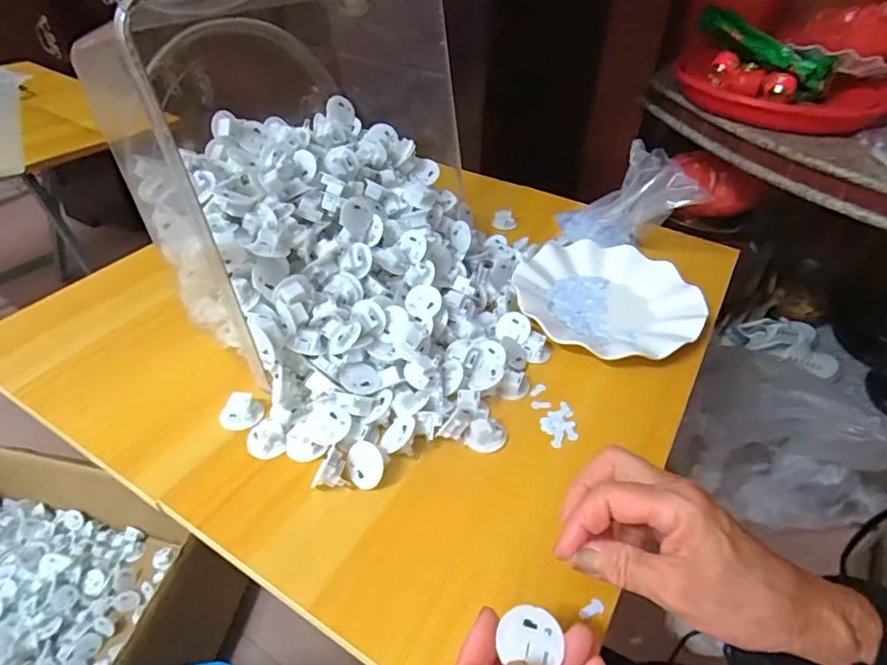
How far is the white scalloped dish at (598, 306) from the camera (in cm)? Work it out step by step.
Edges: (516, 267), (702, 332)
True span ≈ 20.3 cm
Span in pixels = √((702 - 516)² + (332 - 267)²) = 197 px
Focal length ≈ 550 px
Distance = focal length × true span / span in pixels = 550 × 20.3 / 197 = 56.7 cm
